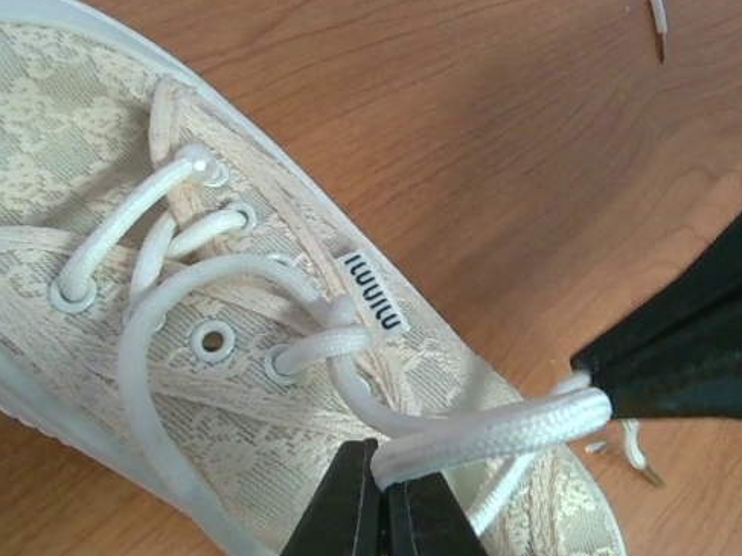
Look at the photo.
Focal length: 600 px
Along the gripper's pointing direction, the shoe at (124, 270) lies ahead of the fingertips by 4 cm.
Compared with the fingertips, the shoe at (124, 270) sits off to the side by 6 cm left.
